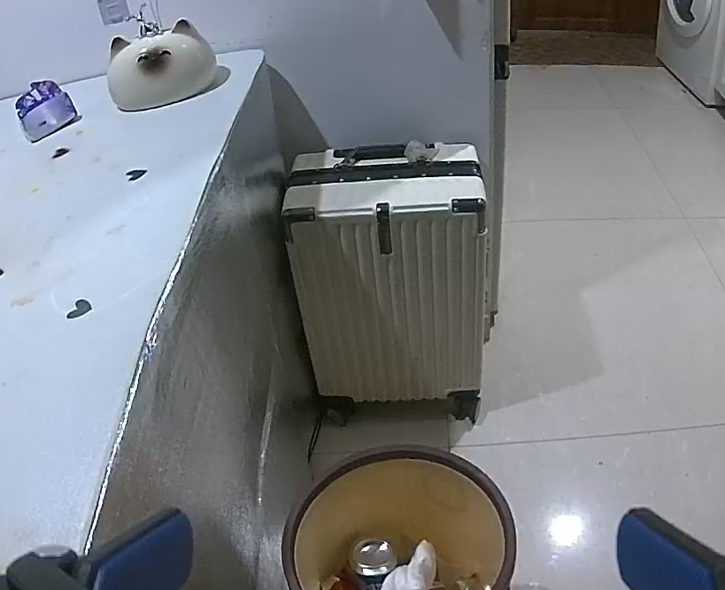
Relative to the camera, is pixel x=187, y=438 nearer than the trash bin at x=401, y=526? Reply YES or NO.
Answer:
YES
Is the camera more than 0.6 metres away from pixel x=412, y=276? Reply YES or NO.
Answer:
YES
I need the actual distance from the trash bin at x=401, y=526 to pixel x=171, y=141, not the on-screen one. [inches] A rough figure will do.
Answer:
24
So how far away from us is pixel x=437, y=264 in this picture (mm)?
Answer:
1129
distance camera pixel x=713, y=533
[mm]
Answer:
1092
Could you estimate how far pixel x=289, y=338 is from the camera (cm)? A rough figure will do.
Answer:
118
